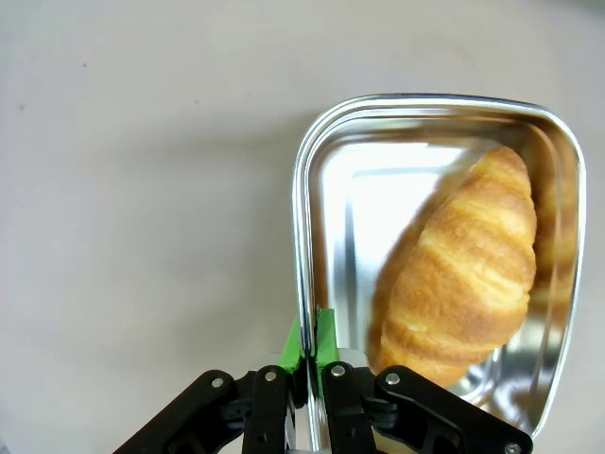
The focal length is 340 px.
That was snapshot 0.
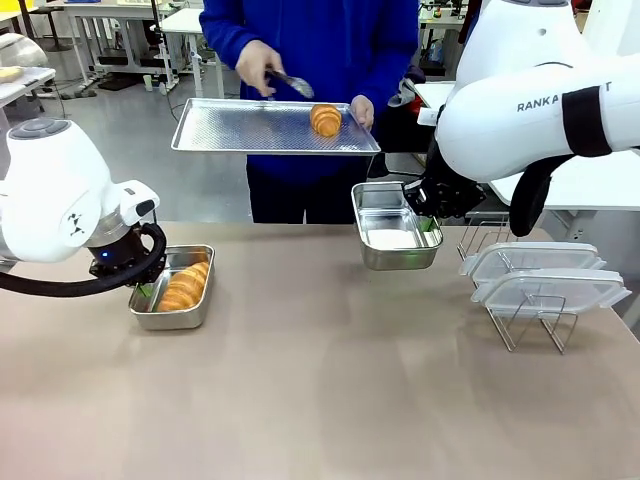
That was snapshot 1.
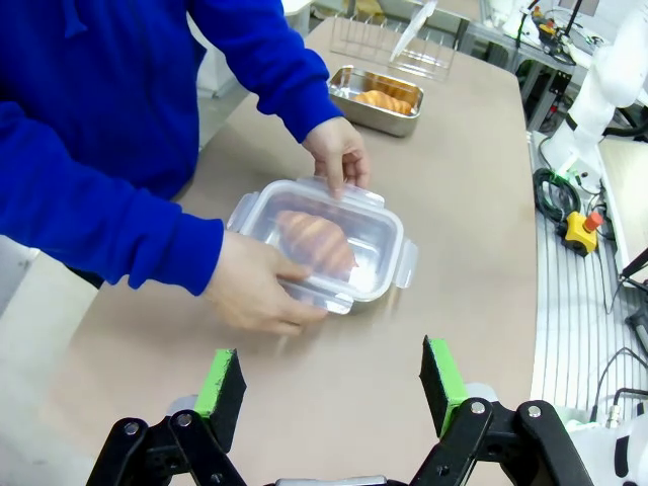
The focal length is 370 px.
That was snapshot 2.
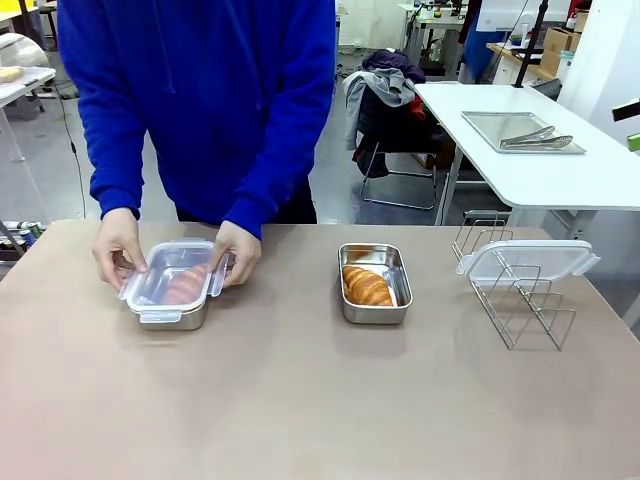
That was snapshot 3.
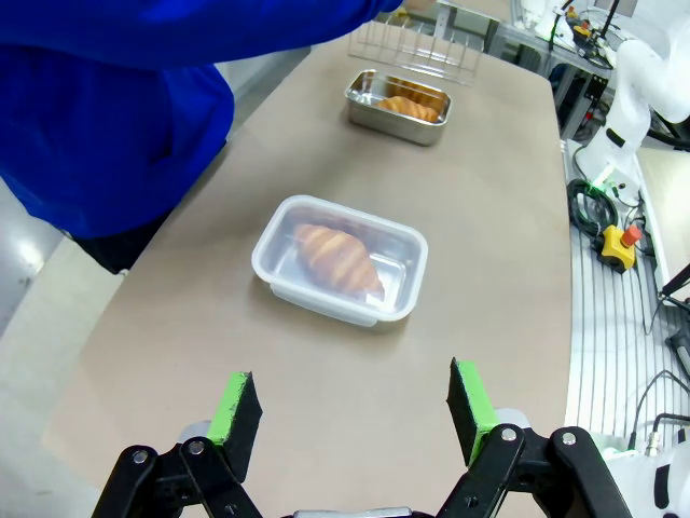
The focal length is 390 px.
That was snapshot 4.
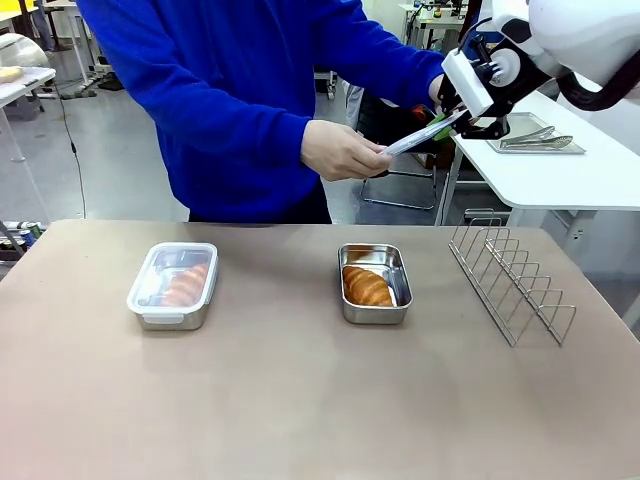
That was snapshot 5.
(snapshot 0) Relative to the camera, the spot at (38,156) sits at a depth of 15.2 cm.
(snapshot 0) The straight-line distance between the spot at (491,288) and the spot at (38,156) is 24.5 cm.
